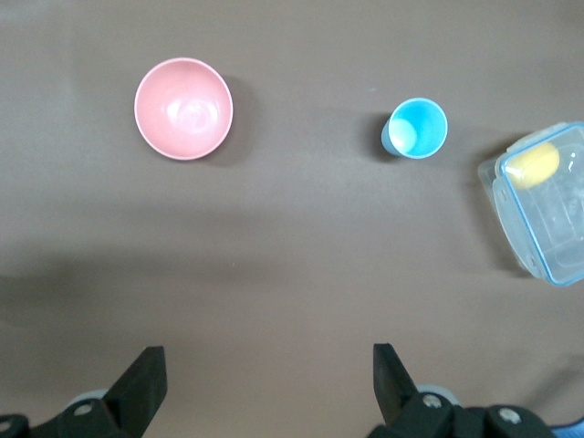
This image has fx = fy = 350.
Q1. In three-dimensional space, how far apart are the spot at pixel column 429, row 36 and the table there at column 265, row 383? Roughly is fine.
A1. 59 cm.

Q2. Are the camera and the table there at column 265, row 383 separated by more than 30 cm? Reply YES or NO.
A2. YES.

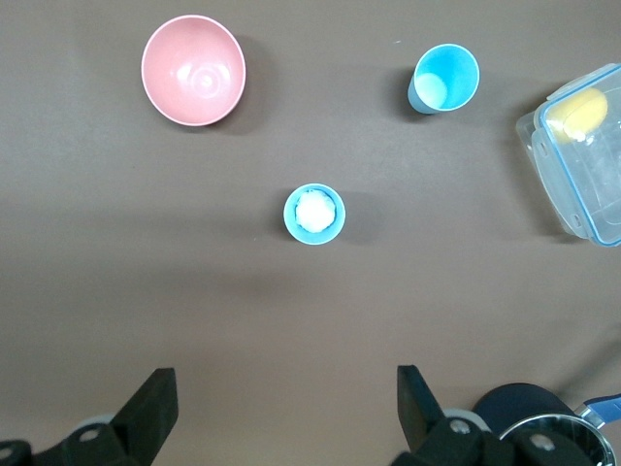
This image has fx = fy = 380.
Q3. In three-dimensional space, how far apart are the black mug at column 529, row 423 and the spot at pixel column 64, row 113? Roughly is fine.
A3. 77 cm.

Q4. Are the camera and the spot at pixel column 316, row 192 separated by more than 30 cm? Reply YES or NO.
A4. YES.

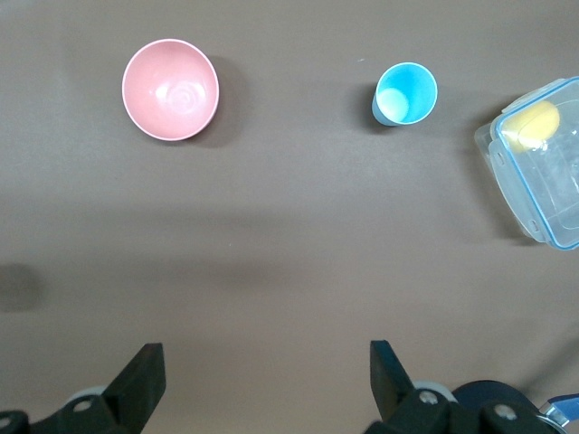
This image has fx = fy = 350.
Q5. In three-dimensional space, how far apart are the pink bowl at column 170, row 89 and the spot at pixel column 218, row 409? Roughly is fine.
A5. 52 cm.

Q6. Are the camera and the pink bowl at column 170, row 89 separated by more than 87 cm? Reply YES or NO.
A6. NO.

